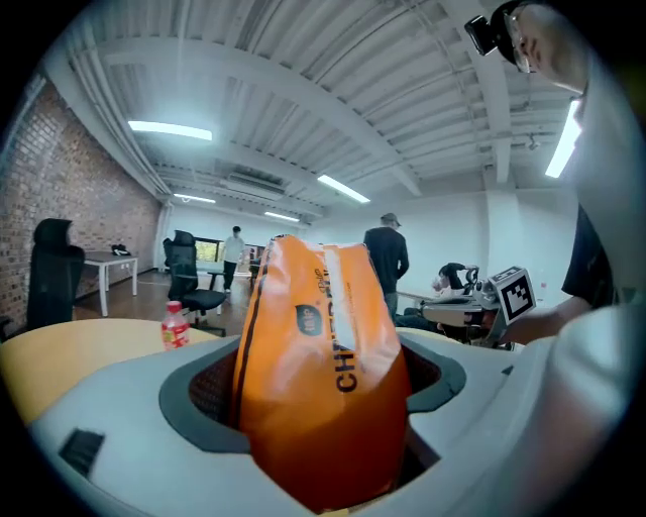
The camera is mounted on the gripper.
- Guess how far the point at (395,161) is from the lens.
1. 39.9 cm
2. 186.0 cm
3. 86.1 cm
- 2. 186.0 cm
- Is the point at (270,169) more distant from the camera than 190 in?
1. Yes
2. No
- 2. No
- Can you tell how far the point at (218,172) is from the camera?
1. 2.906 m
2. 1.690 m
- 1. 2.906 m
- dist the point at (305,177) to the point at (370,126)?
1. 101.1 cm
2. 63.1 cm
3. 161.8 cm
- 3. 161.8 cm
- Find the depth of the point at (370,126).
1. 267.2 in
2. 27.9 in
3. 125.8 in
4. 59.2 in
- 4. 59.2 in
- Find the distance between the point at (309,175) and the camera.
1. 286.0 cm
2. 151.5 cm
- 1. 286.0 cm
